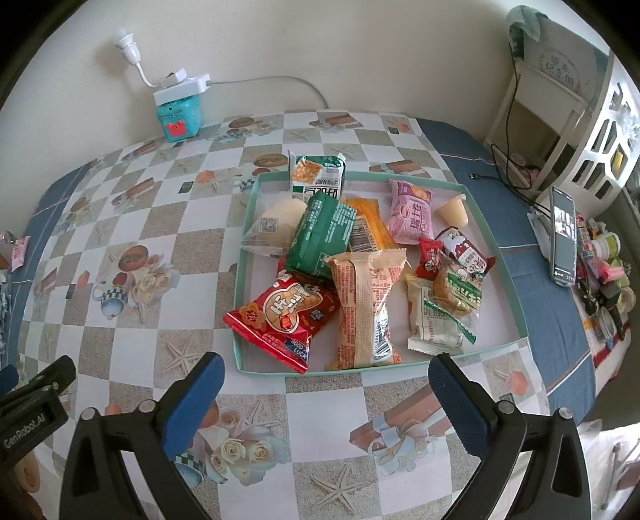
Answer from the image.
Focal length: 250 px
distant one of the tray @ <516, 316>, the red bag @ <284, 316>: the tray
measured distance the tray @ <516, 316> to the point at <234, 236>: 339 millimetres
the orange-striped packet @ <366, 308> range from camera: 172 millimetres
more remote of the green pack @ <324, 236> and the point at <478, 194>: the point at <478, 194>
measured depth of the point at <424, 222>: 247 millimetres
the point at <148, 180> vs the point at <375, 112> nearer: the point at <148, 180>
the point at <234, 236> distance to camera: 267 millimetres
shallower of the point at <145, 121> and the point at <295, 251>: the point at <295, 251>
